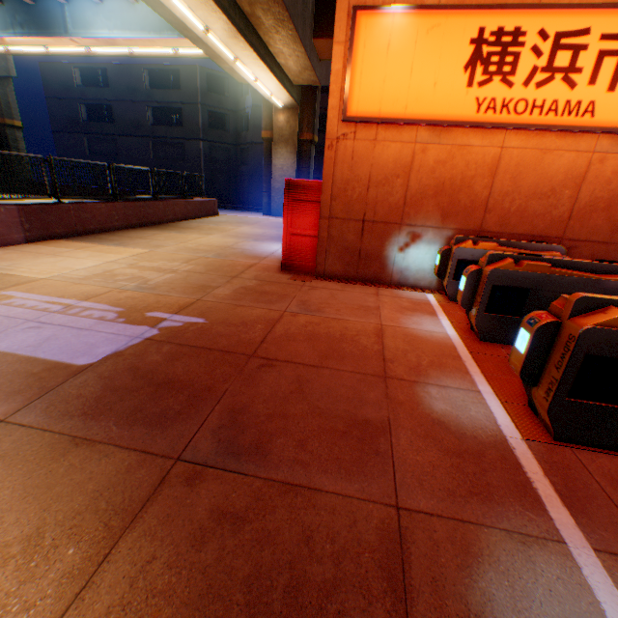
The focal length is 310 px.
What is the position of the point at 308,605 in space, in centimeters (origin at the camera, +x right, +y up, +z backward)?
(0, -141, -147)

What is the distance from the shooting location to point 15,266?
6195 mm

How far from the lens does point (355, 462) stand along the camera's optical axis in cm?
228

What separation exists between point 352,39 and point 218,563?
23.3ft

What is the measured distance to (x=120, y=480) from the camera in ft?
6.58

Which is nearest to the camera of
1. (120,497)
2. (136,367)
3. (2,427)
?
(120,497)

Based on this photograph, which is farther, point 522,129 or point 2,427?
point 522,129

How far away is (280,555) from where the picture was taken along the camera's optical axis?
65.5 inches

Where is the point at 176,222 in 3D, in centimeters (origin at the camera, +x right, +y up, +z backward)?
(-611, 398, -1423)

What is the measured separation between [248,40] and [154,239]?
288 inches

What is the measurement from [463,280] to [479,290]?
0.86ft

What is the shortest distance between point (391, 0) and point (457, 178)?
10.3ft

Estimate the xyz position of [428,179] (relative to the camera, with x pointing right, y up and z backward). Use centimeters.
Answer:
(231, 252, -599)

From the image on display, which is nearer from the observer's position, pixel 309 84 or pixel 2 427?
pixel 2 427

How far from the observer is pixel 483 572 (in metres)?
1.66

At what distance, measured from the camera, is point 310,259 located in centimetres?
712

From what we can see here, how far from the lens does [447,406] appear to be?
117 inches

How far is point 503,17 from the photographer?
4867 mm

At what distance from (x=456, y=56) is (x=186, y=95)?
31.7 m

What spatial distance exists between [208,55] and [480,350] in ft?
51.8

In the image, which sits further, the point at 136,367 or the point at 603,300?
the point at 136,367

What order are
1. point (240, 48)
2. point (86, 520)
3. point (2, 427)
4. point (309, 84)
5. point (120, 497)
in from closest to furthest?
point (86, 520) → point (120, 497) → point (2, 427) → point (240, 48) → point (309, 84)

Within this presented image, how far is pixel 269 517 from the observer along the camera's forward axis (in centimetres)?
185
